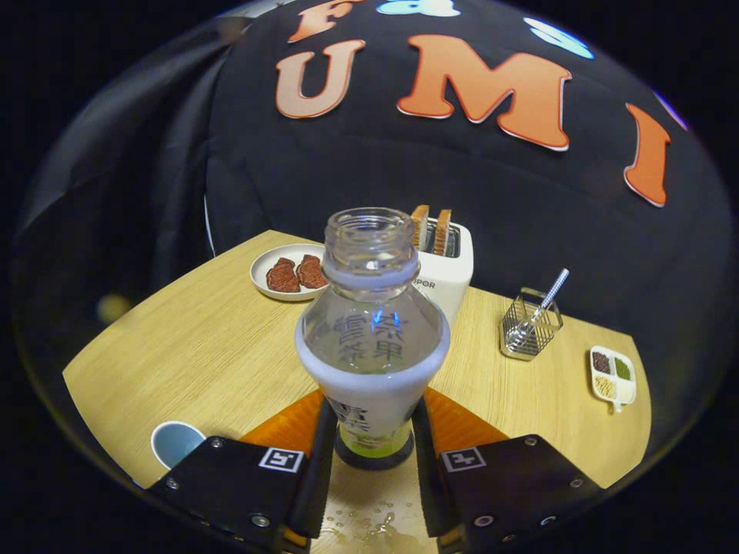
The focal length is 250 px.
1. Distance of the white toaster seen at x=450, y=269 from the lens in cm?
about 27.2 cm
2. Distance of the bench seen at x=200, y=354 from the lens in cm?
about 32.0 cm
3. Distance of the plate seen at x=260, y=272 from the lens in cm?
about 51.0 cm
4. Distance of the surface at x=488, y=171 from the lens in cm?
about 41.0 cm
